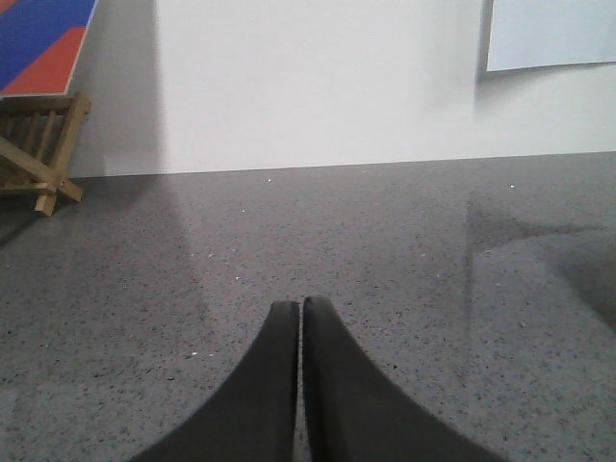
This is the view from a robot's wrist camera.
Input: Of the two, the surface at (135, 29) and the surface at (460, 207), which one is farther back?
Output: The surface at (135, 29).
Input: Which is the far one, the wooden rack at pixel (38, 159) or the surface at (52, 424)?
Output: The wooden rack at pixel (38, 159).
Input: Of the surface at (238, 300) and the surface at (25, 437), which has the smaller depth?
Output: The surface at (25, 437).
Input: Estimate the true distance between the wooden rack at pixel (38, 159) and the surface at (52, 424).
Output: Roughly 40.7 centimetres.
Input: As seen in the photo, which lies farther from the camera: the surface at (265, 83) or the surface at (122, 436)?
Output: The surface at (265, 83).
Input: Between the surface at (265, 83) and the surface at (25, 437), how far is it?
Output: Roughly 48.5 centimetres.
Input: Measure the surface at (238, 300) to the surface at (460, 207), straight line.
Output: Roughly 25.3 centimetres.
